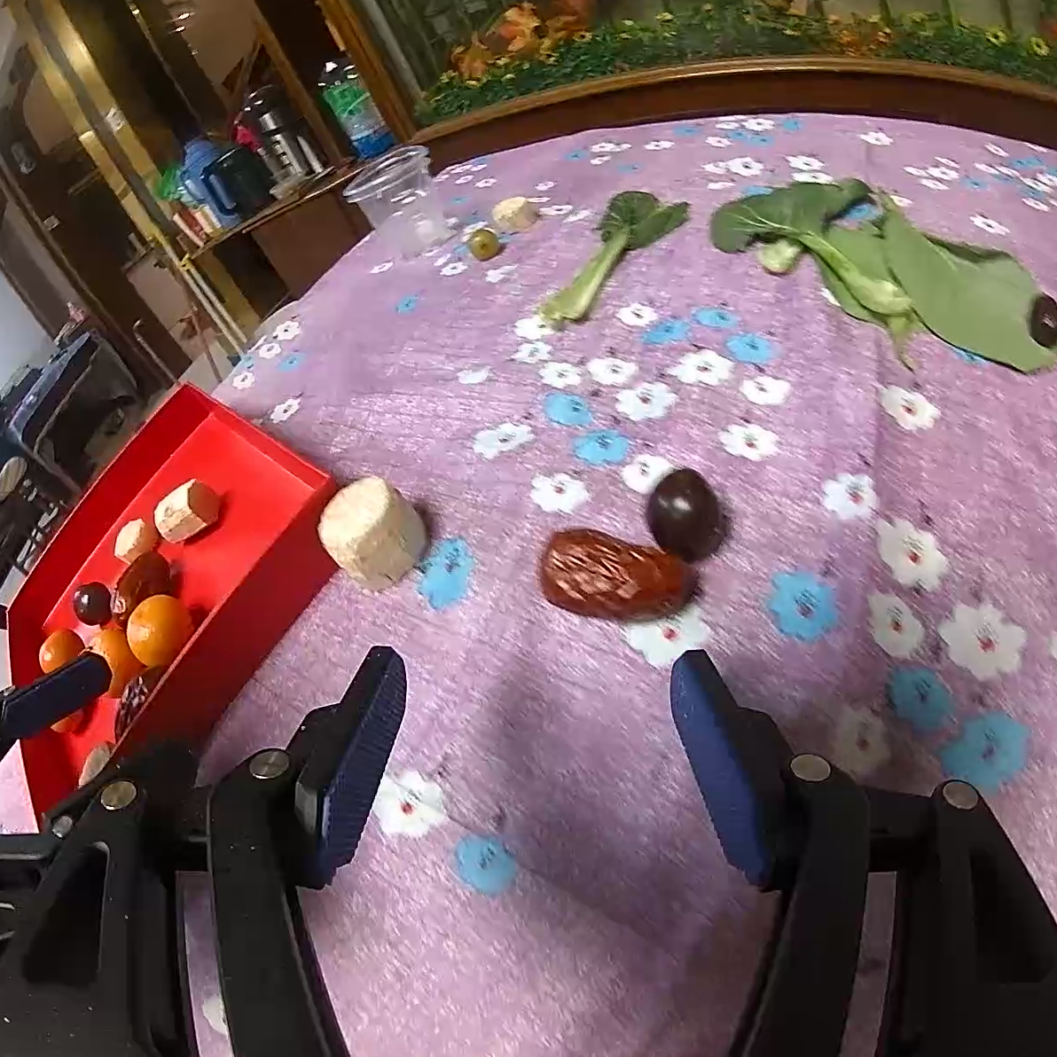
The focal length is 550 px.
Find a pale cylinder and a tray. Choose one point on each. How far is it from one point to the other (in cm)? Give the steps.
Pale cylinder: at (373, 532), depth ~ 18.8 cm
Tray: at (252, 508), depth ~ 26.5 cm
Offset across the image ~ 9.5 cm
Depth offset = 26.5 - 18.8 = 7.7 cm
Distance = sqrt(offset across the image**2 + depth offset**2) = sqrt(9.5**2 + 7.7**2) = 12.2 cm
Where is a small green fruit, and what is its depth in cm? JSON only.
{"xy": [484, 244], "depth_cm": 35.3}
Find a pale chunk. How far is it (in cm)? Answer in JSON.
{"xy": [515, 213], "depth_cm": 36.7}
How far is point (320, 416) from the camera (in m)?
0.30
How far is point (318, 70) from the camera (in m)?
1.04
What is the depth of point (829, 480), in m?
0.16
